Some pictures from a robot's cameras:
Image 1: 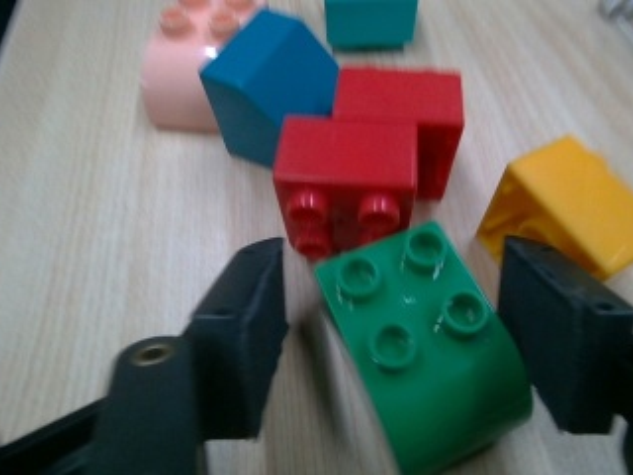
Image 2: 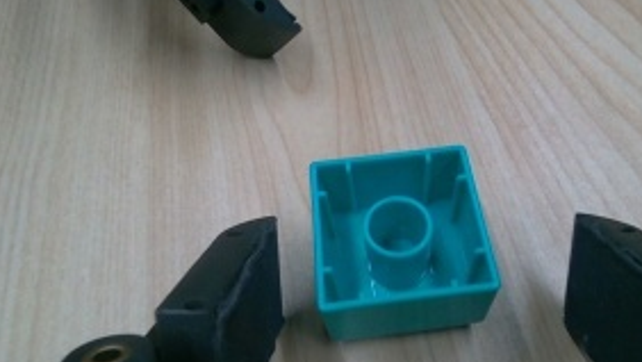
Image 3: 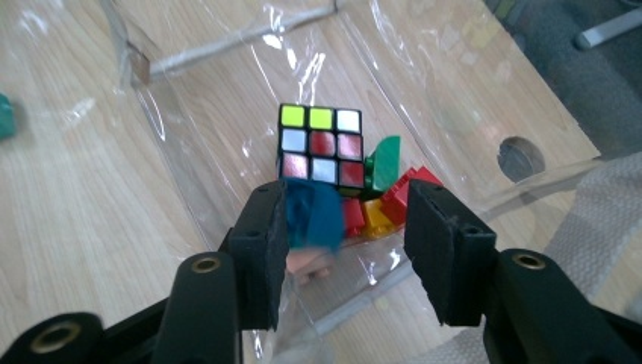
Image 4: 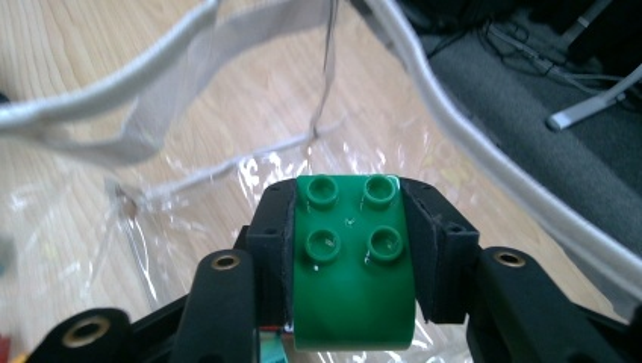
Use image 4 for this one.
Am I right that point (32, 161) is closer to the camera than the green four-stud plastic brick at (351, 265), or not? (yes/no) No.
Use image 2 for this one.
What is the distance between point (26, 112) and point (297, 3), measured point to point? roughly 8.6 centimetres
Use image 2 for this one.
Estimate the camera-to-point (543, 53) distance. It's roughly 14.1 centimetres from the lens.
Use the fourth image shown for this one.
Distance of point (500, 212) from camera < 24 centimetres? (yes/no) No.
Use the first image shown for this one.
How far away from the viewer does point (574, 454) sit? Somewhere near 9.0 centimetres.
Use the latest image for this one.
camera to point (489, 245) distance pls Maybe 32.7 centimetres.
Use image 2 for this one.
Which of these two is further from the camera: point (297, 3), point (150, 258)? point (297, 3)
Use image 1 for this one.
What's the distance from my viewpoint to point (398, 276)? 9.2 centimetres, roughly.
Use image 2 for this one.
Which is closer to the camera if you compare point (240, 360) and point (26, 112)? I'd say point (240, 360).
